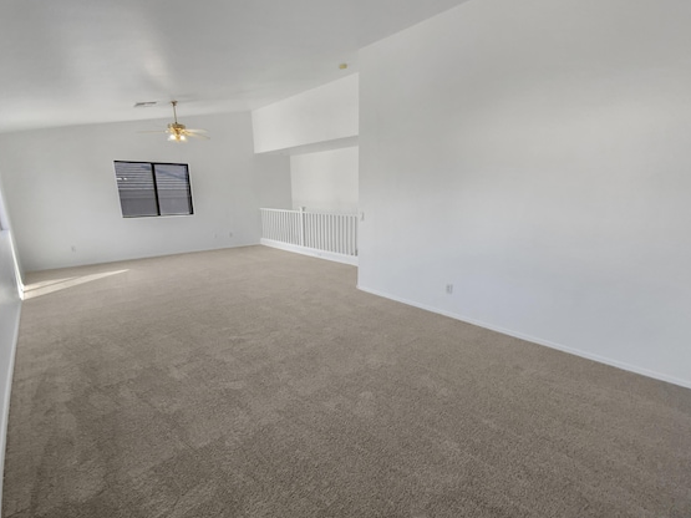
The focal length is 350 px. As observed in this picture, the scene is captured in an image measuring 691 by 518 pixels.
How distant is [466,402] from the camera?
2.42 metres

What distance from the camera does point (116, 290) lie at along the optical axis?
515 centimetres

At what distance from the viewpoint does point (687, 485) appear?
1755 mm

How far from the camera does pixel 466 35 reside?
3.45 metres

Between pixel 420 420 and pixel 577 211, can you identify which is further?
pixel 577 211

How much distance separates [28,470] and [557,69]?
14.9 ft

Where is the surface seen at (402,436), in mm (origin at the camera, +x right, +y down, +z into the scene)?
(346, 1079, 2084)

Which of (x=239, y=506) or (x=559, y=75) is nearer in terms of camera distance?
(x=239, y=506)

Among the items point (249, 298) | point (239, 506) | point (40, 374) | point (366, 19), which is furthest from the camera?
point (249, 298)

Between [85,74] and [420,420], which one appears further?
[85,74]

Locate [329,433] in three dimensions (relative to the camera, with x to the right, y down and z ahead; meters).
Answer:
(-0.10, 1.08, 2.11)

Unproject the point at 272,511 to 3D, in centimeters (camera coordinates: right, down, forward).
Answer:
(-35, 119, 160)

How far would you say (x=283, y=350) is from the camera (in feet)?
10.5

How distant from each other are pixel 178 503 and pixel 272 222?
7523mm

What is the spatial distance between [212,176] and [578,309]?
772cm

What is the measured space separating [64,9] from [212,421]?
2862 millimetres

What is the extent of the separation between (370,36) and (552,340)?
3755 mm

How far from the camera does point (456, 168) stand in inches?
147

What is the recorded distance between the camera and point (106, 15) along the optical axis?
2494mm

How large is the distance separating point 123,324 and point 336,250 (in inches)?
165

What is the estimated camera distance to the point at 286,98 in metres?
6.89

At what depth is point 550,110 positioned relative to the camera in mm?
3008

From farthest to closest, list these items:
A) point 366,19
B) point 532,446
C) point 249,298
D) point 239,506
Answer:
point 249,298, point 366,19, point 532,446, point 239,506
